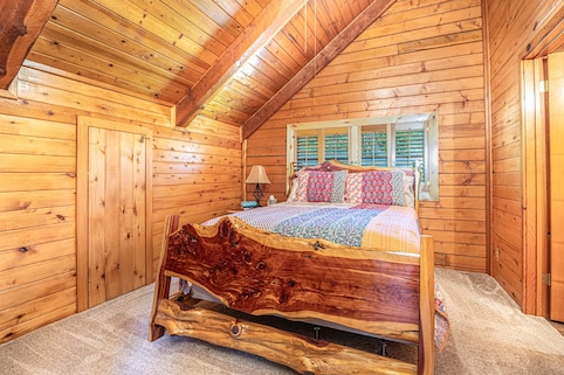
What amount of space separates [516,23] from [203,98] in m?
2.85

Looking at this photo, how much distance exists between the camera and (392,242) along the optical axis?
1.29 meters

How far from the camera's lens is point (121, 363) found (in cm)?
164

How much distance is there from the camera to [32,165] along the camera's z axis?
6.55 ft

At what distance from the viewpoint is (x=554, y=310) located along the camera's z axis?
178cm

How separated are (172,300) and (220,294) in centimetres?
48

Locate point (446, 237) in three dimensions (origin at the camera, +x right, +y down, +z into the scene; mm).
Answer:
(1868, 551, 2887)

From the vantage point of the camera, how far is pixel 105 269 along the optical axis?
247cm

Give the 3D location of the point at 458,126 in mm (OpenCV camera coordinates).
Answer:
(1975, -688, 2741)

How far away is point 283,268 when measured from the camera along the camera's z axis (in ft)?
4.60

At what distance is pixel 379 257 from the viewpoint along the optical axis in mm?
1190

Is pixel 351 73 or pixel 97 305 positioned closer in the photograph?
pixel 97 305

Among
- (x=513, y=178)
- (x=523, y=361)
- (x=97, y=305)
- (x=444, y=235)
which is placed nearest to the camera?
(x=523, y=361)

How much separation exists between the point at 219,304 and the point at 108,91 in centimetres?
206

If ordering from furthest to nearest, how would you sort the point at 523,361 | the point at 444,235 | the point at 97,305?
the point at 444,235 → the point at 97,305 → the point at 523,361

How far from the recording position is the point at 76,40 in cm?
193

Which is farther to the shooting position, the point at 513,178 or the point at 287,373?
the point at 513,178

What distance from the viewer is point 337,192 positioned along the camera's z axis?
282 centimetres

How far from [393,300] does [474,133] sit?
8.07ft

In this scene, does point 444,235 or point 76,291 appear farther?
point 444,235

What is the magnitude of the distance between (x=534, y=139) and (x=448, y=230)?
1.39 meters

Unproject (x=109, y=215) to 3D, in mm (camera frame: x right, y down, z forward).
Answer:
(-1472, 222, 2462)

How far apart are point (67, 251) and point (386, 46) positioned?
12.4ft
